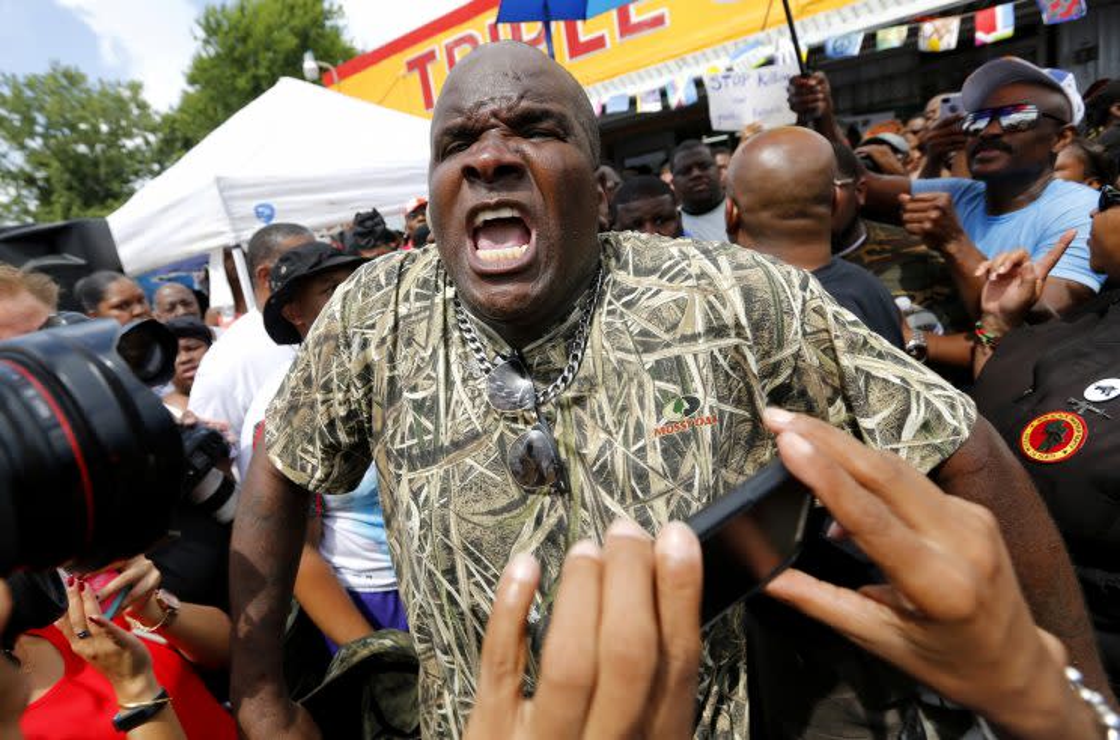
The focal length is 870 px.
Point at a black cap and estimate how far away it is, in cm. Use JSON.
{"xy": [292, 279], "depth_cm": 182.8}
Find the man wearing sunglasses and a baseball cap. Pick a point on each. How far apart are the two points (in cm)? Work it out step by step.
Man wearing sunglasses: at (1003, 184), depth ≈ 191.3 cm
Baseball cap: at (1019, 74), depth ≈ 193.1 cm
Offset across the image ≈ 25.1 cm
Depth offset = 193.1 - 191.3 = 1.8 cm
Straight-line distance = √(offset across the image² + depth offset²) = √(25.1² + 1.8²) = 25.2 cm
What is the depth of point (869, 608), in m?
0.696
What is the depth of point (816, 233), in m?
1.483
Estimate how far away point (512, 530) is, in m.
0.919
